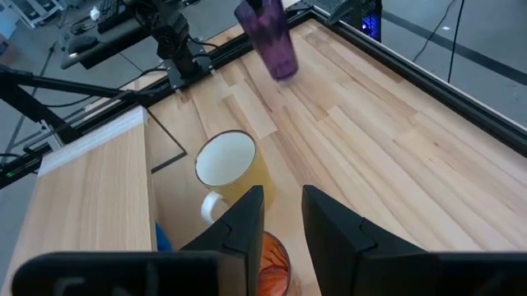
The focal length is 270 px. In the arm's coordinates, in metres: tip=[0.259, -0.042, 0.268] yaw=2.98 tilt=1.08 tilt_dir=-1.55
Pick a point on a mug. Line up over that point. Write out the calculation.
Mug: pixel (226, 164)
Going straight down, the gripper lands: below the image
Error right in the image ≈ -0.125 m
Error up in the image ≈ 0.167 m
Image right, in the arm's axes = (cos(yaw), sin(yaw)) = (cos(2.98), sin(2.98)) = (-0.987, 0.161)
Image up, in the arm's axes = (-sin(yaw), cos(yaw)) = (-0.161, -0.987)
Move = error right · image right + error up · image up = -0.125 · (-0.987, 0.161) + 0.167 · (-0.161, -0.987) = (0.096, -0.185) m
New position = tip + move = (0.259, -0.042) + (0.096, -0.185) = (0.355, -0.227) m
Length of the move = √(0.096² + (-0.185)²) = 0.208 m
Lined up to begin with (within 0.02 m)? 0.208 ≥ 0.02, so no
